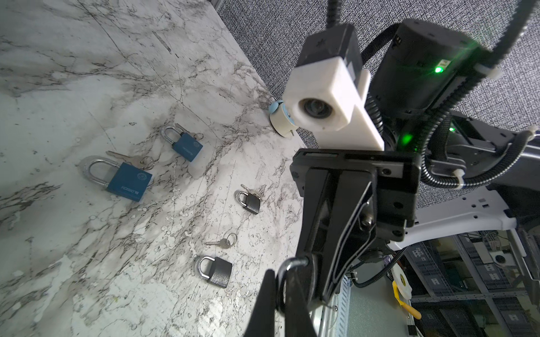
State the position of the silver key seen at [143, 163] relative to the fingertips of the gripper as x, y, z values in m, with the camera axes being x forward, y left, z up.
0.165, 0.184, 0.063
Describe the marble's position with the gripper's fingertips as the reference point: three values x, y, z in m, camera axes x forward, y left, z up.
0.185, 0.246, 0.194
